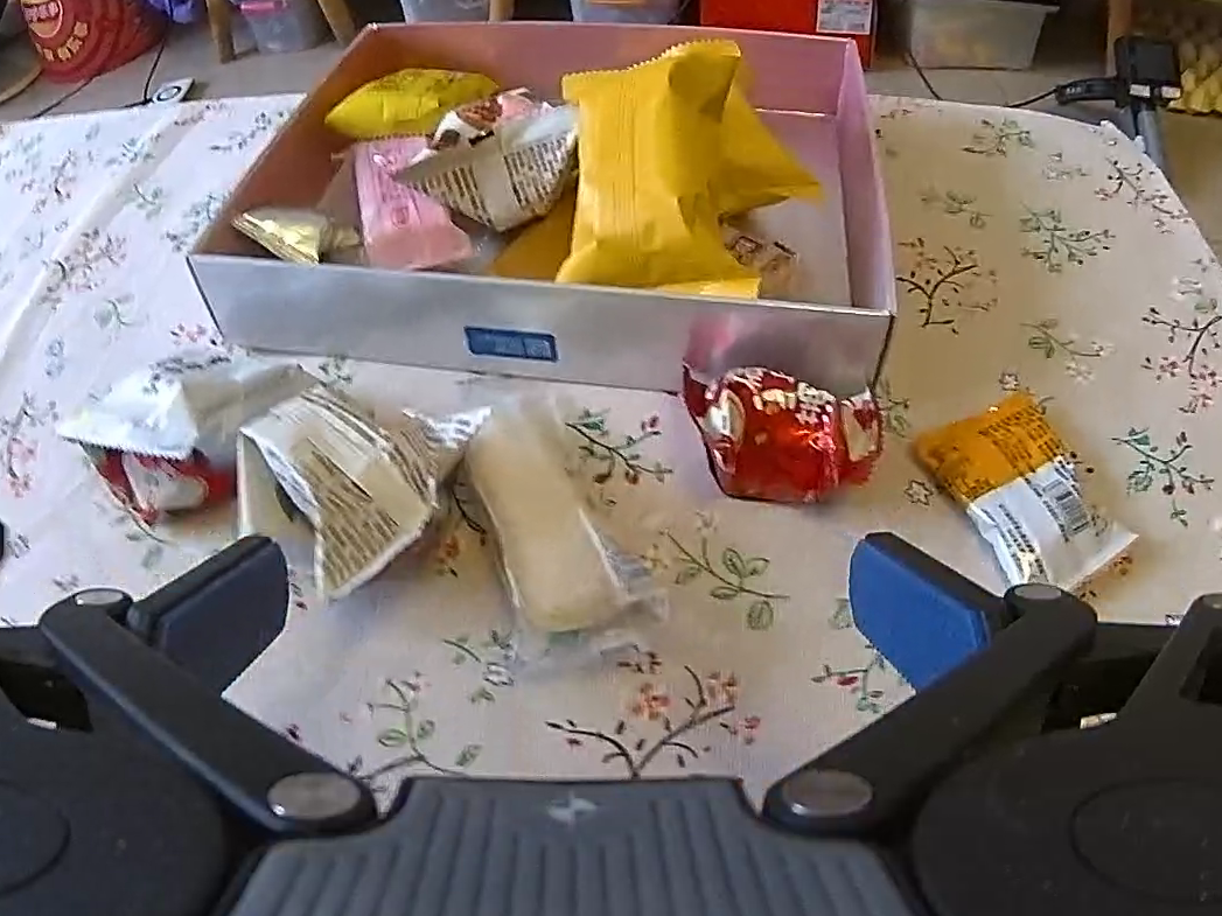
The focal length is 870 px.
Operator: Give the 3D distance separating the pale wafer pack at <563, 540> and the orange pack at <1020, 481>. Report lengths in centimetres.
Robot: roughly 14.7 centimetres
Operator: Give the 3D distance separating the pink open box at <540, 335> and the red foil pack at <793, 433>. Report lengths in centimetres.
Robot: roughly 9.1 centimetres
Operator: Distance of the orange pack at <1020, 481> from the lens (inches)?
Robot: roughly 9.8 inches
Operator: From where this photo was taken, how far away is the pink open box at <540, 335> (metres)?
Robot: roughly 0.293 metres
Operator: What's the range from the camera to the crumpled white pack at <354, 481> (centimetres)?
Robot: roughly 22.9 centimetres
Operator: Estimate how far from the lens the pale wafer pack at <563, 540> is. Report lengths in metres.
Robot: roughly 0.235 metres
